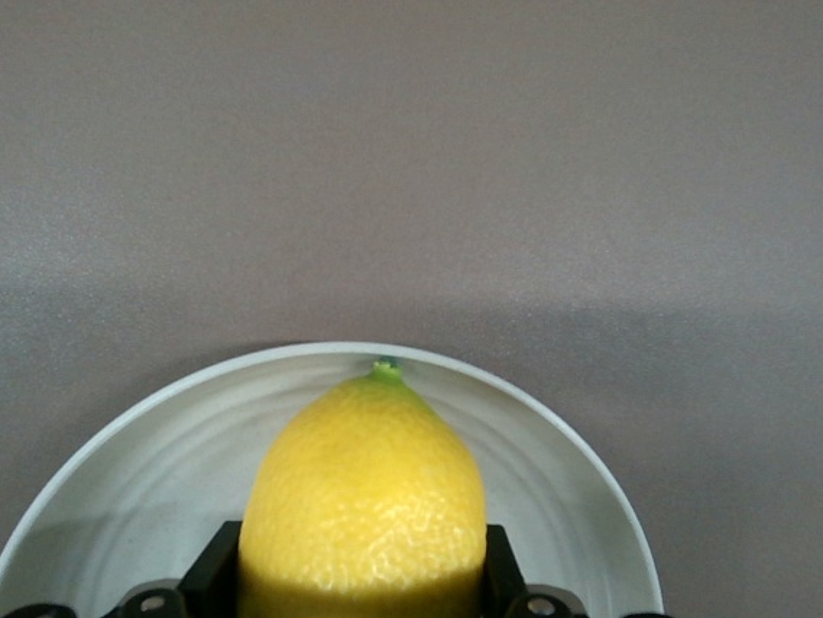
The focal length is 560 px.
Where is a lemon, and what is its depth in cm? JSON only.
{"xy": [363, 507], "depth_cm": 11.6}
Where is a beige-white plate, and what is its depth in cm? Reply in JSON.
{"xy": [567, 478], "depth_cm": 16.5}
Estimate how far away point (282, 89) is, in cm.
16.9
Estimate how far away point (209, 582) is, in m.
0.129
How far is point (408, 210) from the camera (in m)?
0.175
